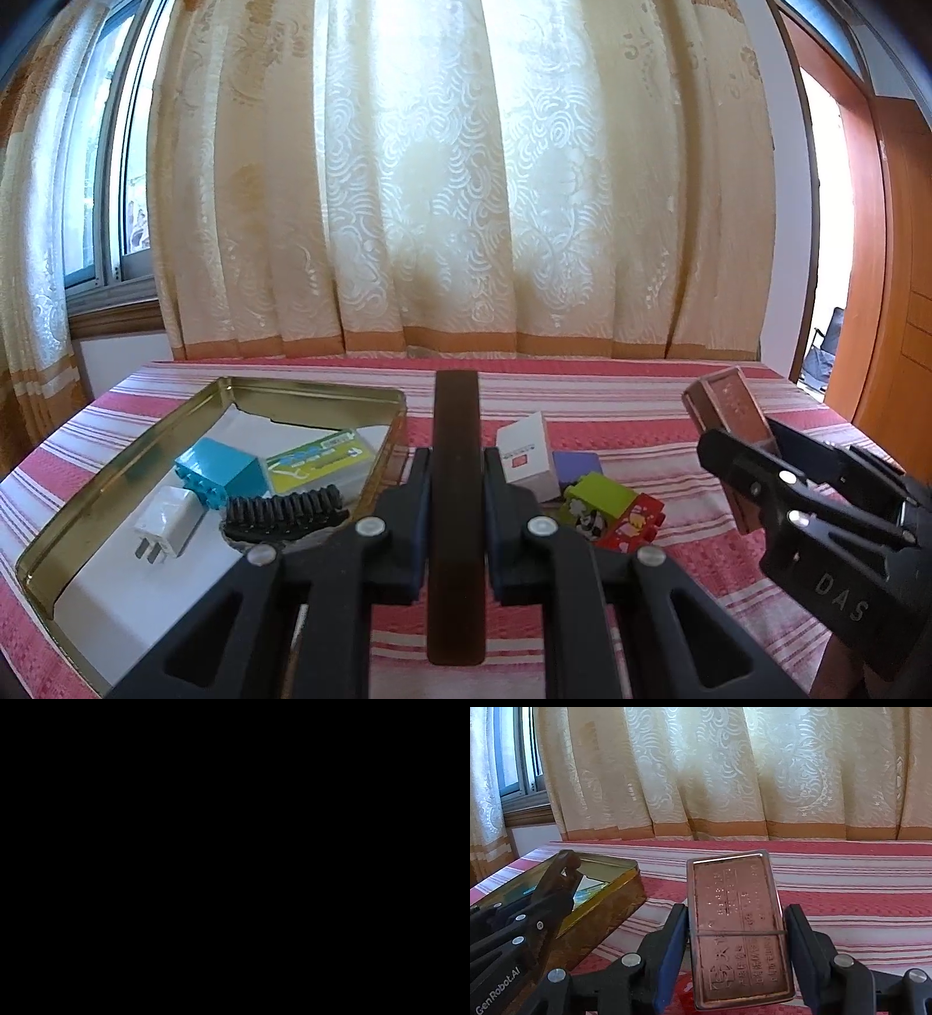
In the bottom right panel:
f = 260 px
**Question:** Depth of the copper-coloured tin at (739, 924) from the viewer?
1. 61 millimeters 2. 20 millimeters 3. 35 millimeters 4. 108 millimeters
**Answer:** 4.

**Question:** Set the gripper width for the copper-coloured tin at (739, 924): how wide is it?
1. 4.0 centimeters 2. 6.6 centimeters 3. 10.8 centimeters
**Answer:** 1.

